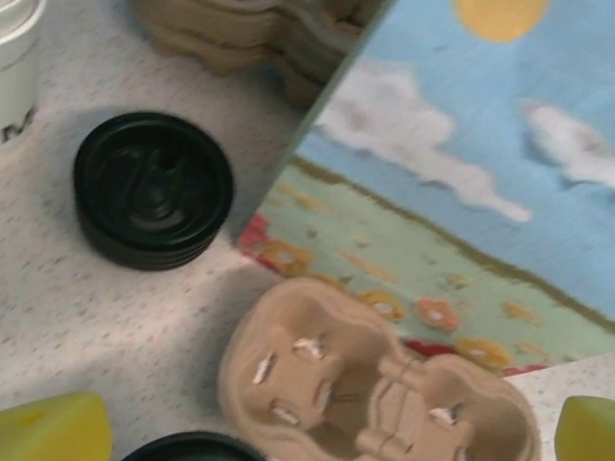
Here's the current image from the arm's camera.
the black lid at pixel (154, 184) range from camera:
30.8 centimetres
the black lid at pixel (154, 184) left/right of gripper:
left
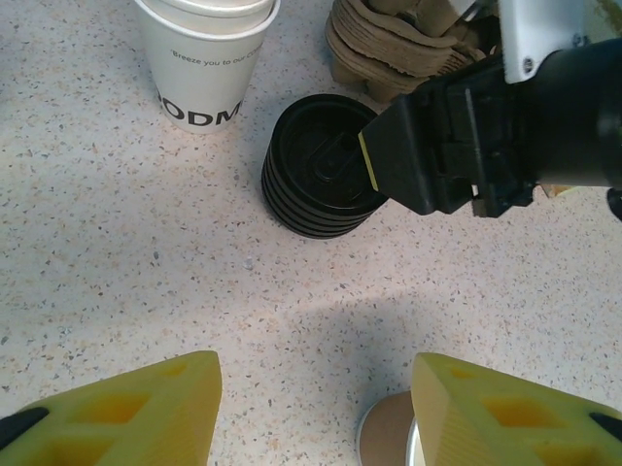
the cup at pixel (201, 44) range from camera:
20.8 centimetres
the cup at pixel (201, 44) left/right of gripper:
left
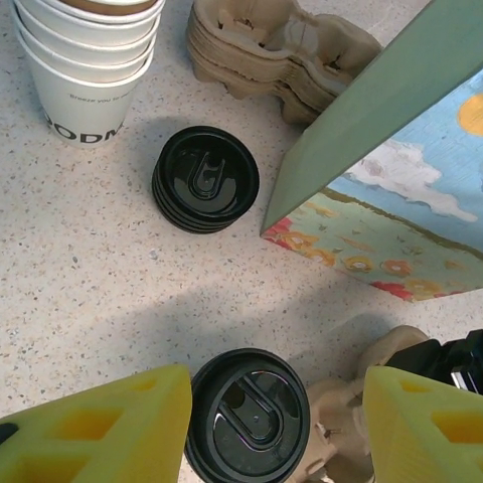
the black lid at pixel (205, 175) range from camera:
35.4 centimetres
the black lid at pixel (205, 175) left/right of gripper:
left
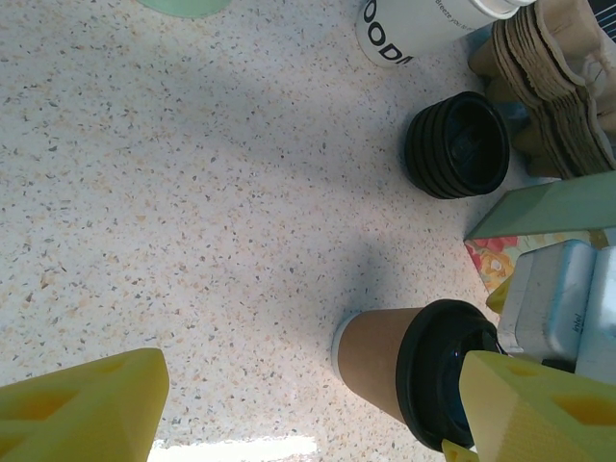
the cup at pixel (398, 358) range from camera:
21.4 centimetres
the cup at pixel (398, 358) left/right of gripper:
right
